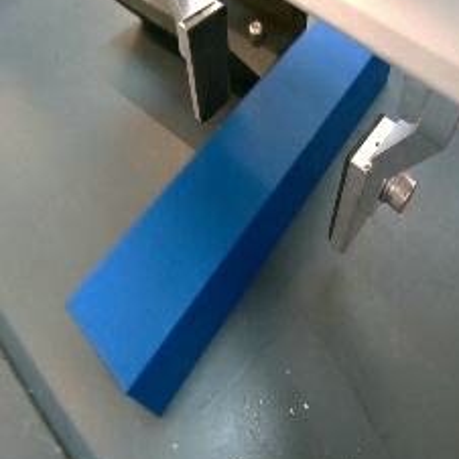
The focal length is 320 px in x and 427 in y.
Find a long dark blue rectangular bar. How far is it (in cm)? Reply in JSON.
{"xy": [151, 309], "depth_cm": 11.2}
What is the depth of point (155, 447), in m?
0.126
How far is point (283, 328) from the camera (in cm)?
14.3
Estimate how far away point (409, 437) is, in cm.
12.2
